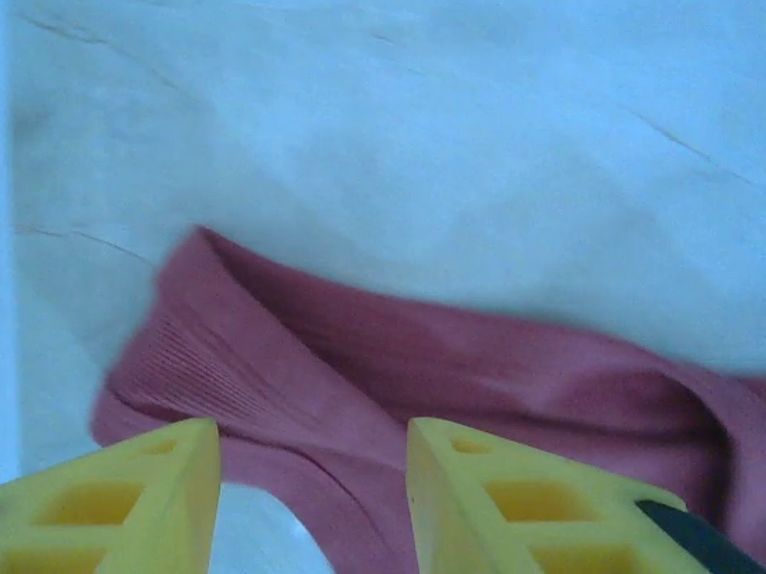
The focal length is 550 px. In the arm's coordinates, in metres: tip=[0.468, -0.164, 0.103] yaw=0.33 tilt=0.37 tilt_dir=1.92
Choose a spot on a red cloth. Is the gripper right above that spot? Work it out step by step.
Red cloth: at (312, 369)
Where the gripper would land: (313, 331)
Offset right in the picture ≈ -0.001 m
Offset up in the picture ≈ -0.008 m
Picture right, in the arm's axes = (cos(yaw), sin(yaw)) = (cos(0.33), sin(0.33)) = (0.946, 0.324)
Picture up, in the arm's axes = (-sin(yaw), cos(yaw)) = (-0.324, 0.946)
Move = offset right × picture right + offset up × picture up = -0.001 × (0.946, 0.324) + (-0.008) × (-0.324, 0.946) = (0.002, -0.008) m
Target = tip + move = (0.468, -0.164) + (0.002, -0.008) = (0.470, -0.172) m
Length of the move = √(0.002² + (-0.008)²) = 0.008 m
Lined up (within 0.02 m)? 0.008 < 0.02, so yes
